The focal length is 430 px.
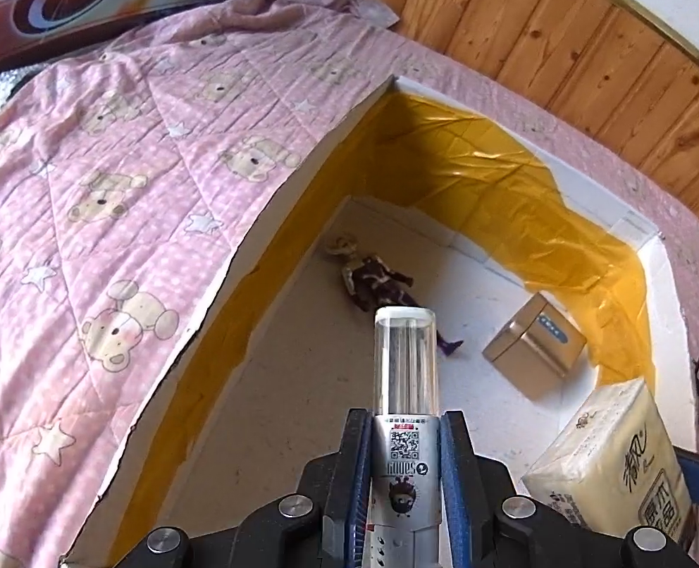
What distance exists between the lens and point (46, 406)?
20.2 cm

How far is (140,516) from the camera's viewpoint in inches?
5.58

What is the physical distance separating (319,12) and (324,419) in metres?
0.565

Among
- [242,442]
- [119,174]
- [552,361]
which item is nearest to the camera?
[242,442]

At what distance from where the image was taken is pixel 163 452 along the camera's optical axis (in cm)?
15.6

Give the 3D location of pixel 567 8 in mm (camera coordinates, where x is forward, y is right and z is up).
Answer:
(468, 291, 398)

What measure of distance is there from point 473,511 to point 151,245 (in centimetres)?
27.6

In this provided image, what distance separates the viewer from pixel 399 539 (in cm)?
9.9

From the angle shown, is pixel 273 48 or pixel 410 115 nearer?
pixel 410 115

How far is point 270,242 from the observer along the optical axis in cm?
20.0

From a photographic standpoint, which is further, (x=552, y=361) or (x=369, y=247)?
(x=369, y=247)

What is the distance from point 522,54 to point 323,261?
0.491 m

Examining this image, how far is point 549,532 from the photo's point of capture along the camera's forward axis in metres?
0.064

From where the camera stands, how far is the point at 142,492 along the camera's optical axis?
0.457 ft

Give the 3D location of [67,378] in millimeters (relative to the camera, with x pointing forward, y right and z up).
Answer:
(216, -170, -52)

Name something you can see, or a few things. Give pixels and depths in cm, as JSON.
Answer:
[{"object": "tube", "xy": [405, 407], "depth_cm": 11.6}]

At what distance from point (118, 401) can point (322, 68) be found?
41.5 cm

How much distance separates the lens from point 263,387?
247 millimetres
